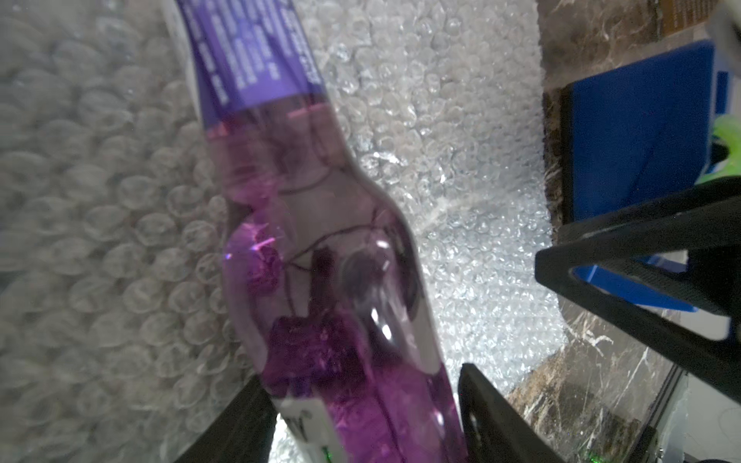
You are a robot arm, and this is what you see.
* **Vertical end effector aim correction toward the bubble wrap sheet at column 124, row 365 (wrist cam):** up
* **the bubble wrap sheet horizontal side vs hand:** left
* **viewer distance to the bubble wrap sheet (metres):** 0.076
